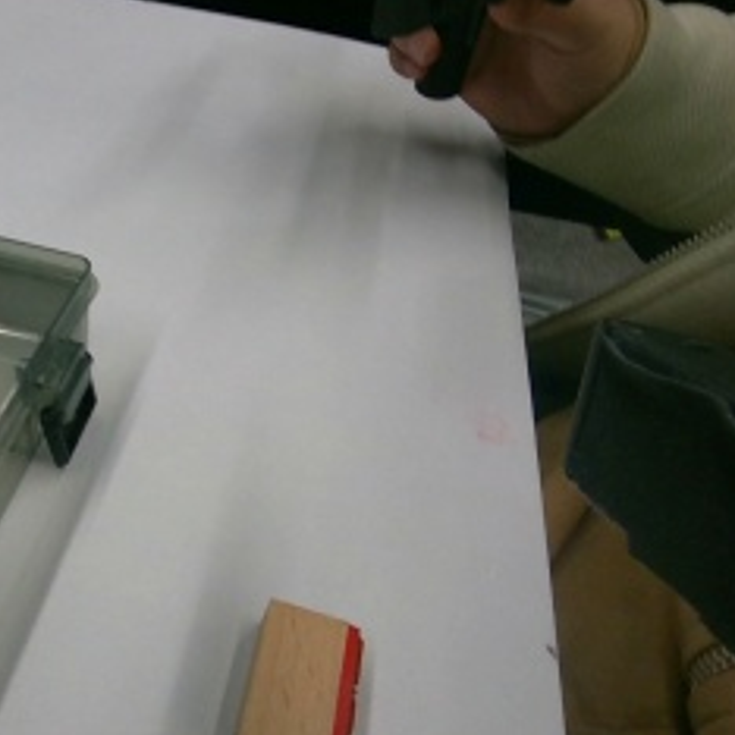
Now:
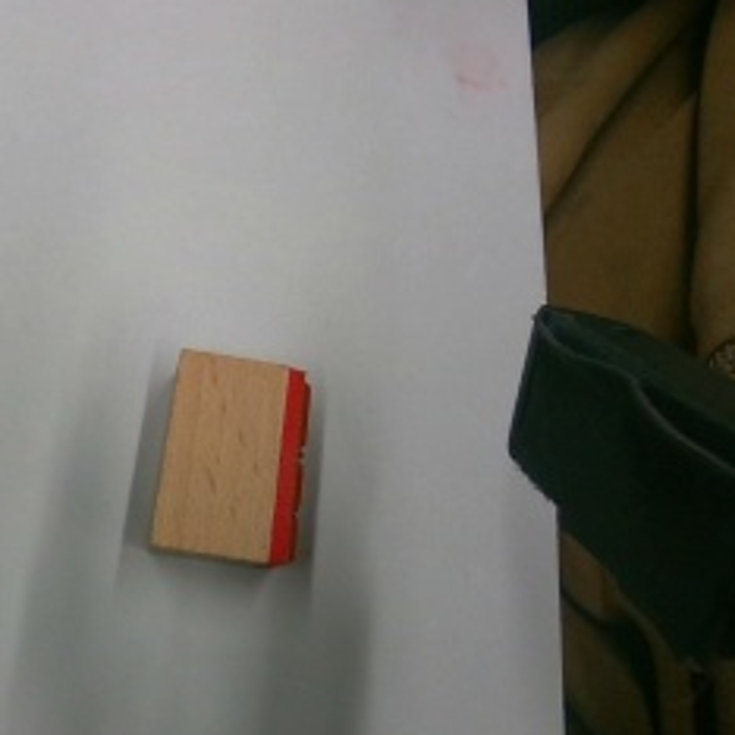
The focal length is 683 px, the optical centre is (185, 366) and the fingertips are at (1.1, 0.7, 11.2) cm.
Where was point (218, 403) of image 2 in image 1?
[294, 642]
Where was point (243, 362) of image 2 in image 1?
[315, 615]
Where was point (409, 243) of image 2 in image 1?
[442, 545]
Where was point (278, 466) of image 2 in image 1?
[337, 696]
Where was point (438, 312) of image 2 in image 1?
[463, 602]
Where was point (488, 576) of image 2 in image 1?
out of view
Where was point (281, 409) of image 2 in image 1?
[341, 653]
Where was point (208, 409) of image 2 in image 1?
[287, 645]
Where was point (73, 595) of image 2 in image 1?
out of view
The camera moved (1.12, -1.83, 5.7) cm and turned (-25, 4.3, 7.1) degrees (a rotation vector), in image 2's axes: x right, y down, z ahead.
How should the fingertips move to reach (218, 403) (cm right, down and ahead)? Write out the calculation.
Match in image 1: (294, 642)
Lens distortion: small
Corrected for the turn = (294, 642) rotated by (25, -4.3, -7.1) degrees = (249, 319)
Disparity in y = 319 - 403 = -84 px
Pixels from centre = 319 - 366 = -47 px
Depth = (focal length * move down - pixels from centre * move ahead) / disparity = (683 * (-1.83) - (-47) * 5.7) / (-84) = (-1249.89 - (-267.9)) / (-84) = -981.99 / (-84) = 11.7 cm
Right of the camera = (x - centre x) * depth / focal length = (218 - 185) * 11.7 / 683 = 0.6 cm
Down from the camera = (y - centre y) * depth / focal length = (403 - 366) * 11.7 / 683 = 0.6 cm
From the fingertips = (right, down, depth) - fingertips = (0.6, 0.6, 11.7) - (1.1, 0.7, 11.2) = (-0.5, -0.1, 0.5) cm
Between the fingers? yes
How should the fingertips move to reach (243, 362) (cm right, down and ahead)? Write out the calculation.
Match in image 1: (315, 615)
Lens distortion: small
Corrected for the turn = (315, 615) rotated by (25, -4.3, -7.1) degrees = (266, 293)
Disparity in y = 293 - 362 = -69 px
Pixels from centre = 293 - 366 = -73 px
Depth = (focal length * move down - pixels from centre * move ahead) / disparity = (683 * (-1.83) - (-73) * 5.7) / (-69) = (-1249.89 - (-416.1)) / (-69) = -833.79 / (-69) = 12.1 cm
Right of the camera = (x - centre x) * depth / focal length = (243 - 185) * 12.1 / 683 = 1.0 cm
Down from the camera = (y - centre y) * depth / focal length = (362 - 366) * 12.1 / 683 = -0.1 cm
From the fingertips = (right, down, depth) - fingertips = (1.0, -0.1, 12.1) - (1.1, 0.7, 11.2) = (-0.1, -0.8, 0.9) cm
Between the fingers? maybe
